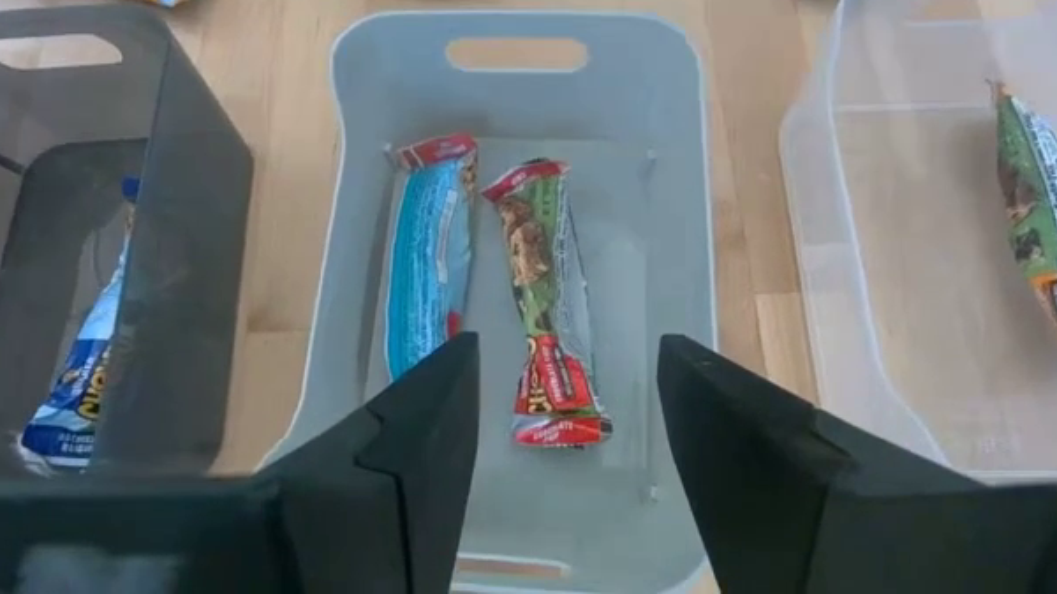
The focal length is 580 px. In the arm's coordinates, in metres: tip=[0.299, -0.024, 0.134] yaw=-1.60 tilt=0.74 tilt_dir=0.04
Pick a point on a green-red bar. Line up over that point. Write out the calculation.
Green-red bar: pixel (543, 304)
Going straight down, the gripper lands at: (560, 438)
Offset right in the picture ≈ -0.005 m
Offset up in the picture ≈ 0.051 m
Picture right, in the arm's axes = (cos(yaw), sin(yaw)) = (cos(-1.60), sin(-1.60)) = (-0.029, -1.000)
Picture up, in the arm's axes = (-sin(yaw), cos(yaw)) = (1.000, -0.029)
Move = offset right × picture right + offset up × picture up = -0.005 × (-0.029, -1.000) + 0.051 × (1.000, -0.029) = (0.051, 0.004) m
Target = tip + move = (0.299, -0.024) + (0.051, 0.004) = (0.350, -0.020) m
Length of the move = √(0.051² + 0.004²) = 0.051 m
Lined up to begin with (within 0.02 m)? 0.051 ≥ 0.02, so no
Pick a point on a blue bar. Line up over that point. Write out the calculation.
Blue bar: pixel (430, 259)
Going straight down, the gripper lands at: (560, 438)
Offset right in the picture ≈ -0.053 m
Offset up in the picture ≈ 0.072 m
Picture right, in the arm's axes = (cos(yaw), sin(yaw)) = (cos(-1.60), sin(-1.60)) = (-0.029, -1.000)
Picture up, in the arm's axes = (-sin(yaw), cos(yaw)) = (1.000, -0.029)
Move = offset right × picture right + offset up × picture up = -0.053 × (-0.029, -1.000) + 0.072 × (1.000, -0.029) = (0.074, 0.051) m
Target = tip + move = (0.299, -0.024) + (0.074, 0.051) = (0.373, 0.027) m
Length of the move = √(0.074² + 0.051²) = 0.090 m
Lined up to begin with (within 0.02 m)? 0.090 ≥ 0.02, so no
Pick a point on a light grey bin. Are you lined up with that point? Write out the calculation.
Light grey bin: pixel (525, 66)
Going straight down, the gripper lands at: (560, 438)
Offset right in the picture ≈ -0.013 m
Offset up in the picture ≈ 0.166 m
Picture right, in the arm's axes = (cos(yaw), sin(yaw)) = (cos(-1.60), sin(-1.60)) = (-0.029, -1.000)
Picture up, in the arm's axes = (-sin(yaw), cos(yaw)) = (1.000, -0.029)
Move = offset right × picture right + offset up × picture up = -0.013 × (-0.029, -1.000) + 0.166 × (1.000, -0.029) = (0.166, 0.008) m
Target = tip + move = (0.299, -0.024) + (0.166, 0.008) = (0.465, -0.016) m
Length of the move = √(0.166² + 0.008²) = 0.166 m
Lined up (within 0.02 m)? 0.166 ≥ 0.02, so no
